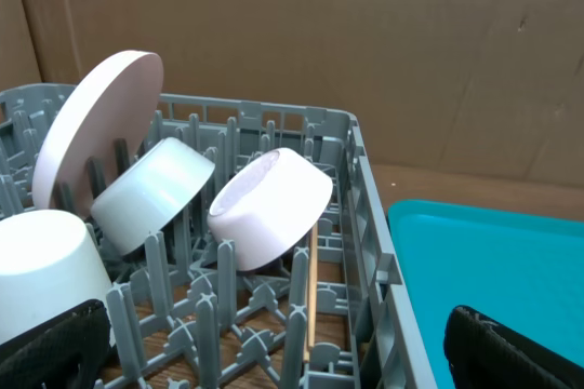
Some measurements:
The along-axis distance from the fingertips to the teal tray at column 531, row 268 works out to 23.8 cm.
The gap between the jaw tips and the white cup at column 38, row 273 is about 14.8 cm.
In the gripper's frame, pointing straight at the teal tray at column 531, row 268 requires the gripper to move down.
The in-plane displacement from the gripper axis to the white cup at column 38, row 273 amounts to 12.2 cm to the left and 4.2 cm down.
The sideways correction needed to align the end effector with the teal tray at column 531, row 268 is 27.7 cm to the right.
